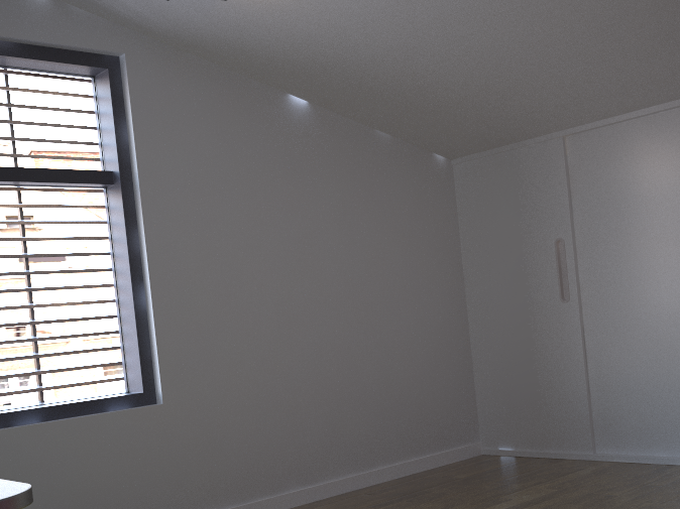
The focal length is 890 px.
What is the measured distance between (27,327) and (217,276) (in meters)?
0.87

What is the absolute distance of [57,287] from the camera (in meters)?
3.82

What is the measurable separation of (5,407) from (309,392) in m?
1.46

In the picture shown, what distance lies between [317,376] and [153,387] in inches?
35.4

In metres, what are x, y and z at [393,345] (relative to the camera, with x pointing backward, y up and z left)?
(-4.86, -0.50, -0.30)

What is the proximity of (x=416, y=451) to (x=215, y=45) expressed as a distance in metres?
2.36

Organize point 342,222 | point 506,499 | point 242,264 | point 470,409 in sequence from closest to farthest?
point 506,499 < point 242,264 < point 342,222 < point 470,409

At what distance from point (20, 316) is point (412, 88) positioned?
2092 mm

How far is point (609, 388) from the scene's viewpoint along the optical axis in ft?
15.1

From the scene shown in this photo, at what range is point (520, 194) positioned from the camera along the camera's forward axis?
16.4 ft

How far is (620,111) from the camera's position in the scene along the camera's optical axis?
176 inches

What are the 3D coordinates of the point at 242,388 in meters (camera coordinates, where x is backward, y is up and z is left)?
(-4.16, -0.63, 0.46)

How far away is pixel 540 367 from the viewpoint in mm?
4910

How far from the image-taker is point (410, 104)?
4.59m

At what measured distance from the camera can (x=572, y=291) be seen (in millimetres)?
4750

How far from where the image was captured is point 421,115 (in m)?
4.72

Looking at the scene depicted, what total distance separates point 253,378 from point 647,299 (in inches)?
78.6

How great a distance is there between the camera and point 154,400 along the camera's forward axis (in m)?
3.91

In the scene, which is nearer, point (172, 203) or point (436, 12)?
point (436, 12)

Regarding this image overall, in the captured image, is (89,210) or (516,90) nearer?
(89,210)

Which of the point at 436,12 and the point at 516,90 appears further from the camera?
the point at 516,90

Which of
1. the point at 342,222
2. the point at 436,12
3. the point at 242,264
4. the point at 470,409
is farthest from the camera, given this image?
the point at 470,409

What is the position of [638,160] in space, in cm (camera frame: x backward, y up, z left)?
(-448, 46, -148)
